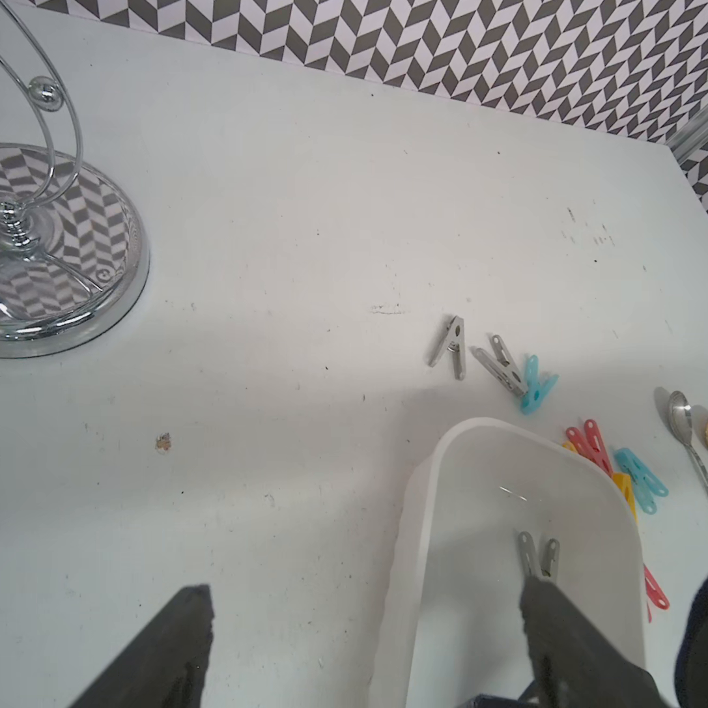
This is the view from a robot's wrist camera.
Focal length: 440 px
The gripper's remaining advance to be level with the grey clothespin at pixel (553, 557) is 17.4 cm.
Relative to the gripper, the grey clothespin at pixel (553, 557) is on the right.
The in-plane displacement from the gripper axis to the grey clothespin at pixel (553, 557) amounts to 16.4 cm to the right and 20.6 cm down.
